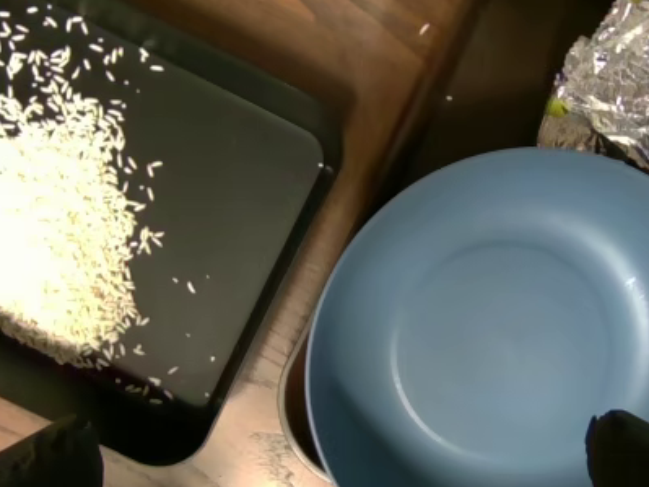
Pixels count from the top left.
the point at (207, 41) z-depth = 274 mm
estimated 3D distance, the foil ball near (638, 59) to the dark blue plate near (531, 320) = 133 mm
the point at (387, 479) depth from viewpoint = 260 mm
Euclidean distance the point at (474, 318) to the point at (387, 479) = 93 mm
